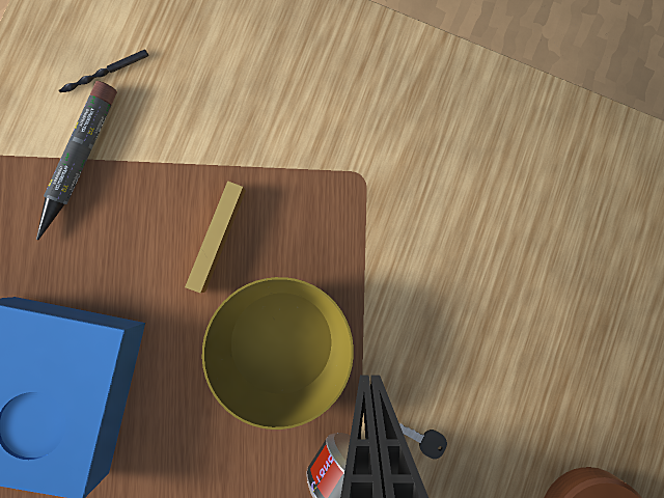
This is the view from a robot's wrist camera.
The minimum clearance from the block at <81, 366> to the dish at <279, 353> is 0.059 m.
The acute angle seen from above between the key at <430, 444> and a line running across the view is 30 degrees.
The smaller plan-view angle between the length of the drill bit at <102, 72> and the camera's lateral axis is 28 degrees.
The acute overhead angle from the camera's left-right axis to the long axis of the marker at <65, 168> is 69 degrees.
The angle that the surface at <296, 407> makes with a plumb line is 23 degrees.
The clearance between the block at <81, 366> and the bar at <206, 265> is 0.047 m.
